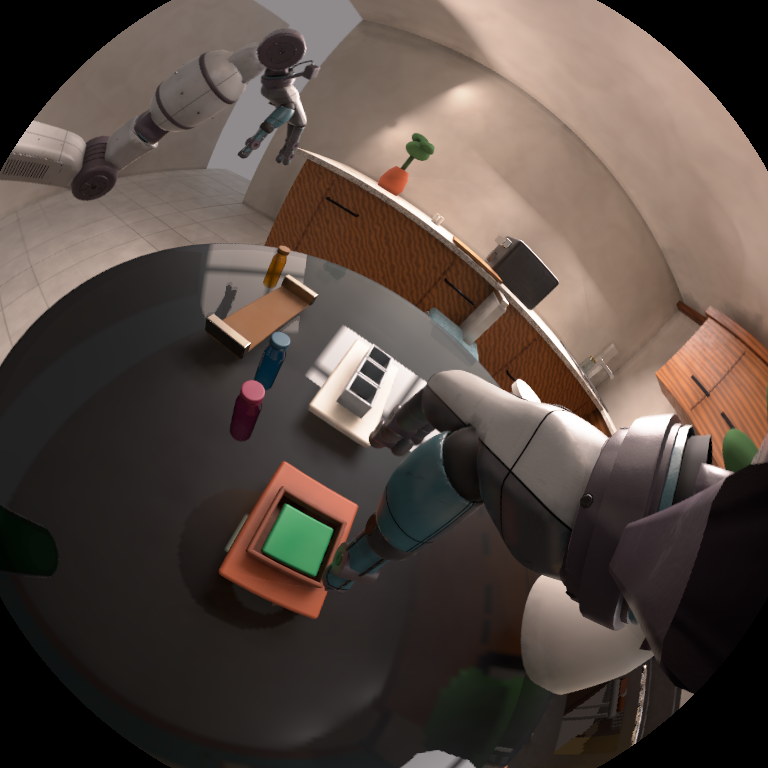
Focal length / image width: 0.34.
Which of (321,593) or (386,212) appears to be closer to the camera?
(321,593)

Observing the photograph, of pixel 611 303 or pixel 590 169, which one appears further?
pixel 611 303

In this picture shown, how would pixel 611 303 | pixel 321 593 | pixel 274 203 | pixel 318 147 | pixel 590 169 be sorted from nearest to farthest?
pixel 321 593 → pixel 590 169 → pixel 318 147 → pixel 611 303 → pixel 274 203

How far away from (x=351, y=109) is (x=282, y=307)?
2.72m

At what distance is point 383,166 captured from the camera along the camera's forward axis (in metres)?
1.88

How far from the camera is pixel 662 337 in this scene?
180.1cm

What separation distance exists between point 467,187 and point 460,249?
109.5 cm

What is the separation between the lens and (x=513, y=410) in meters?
0.09

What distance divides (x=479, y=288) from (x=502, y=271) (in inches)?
10.46

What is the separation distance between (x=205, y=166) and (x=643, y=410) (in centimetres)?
655.3

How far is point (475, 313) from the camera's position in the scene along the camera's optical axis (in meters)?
1.63

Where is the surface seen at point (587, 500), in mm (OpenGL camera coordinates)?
(50, -29, -47)

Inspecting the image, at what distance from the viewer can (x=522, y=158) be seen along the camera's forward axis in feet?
4.95

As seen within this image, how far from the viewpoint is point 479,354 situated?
1.86 m

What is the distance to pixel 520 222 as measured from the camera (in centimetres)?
188.4

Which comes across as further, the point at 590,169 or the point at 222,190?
the point at 222,190

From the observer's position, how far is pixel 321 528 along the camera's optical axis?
22.7 cm

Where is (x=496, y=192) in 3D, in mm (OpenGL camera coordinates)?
(1007, 1715, -1786)

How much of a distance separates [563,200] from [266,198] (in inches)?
119.88

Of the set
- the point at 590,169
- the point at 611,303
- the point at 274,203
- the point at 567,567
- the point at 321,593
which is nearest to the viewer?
the point at 567,567

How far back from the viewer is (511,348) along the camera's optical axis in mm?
1763

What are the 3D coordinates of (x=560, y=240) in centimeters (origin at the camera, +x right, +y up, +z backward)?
(166.4, 135.3, -184.8)

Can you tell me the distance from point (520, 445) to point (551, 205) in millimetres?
2746
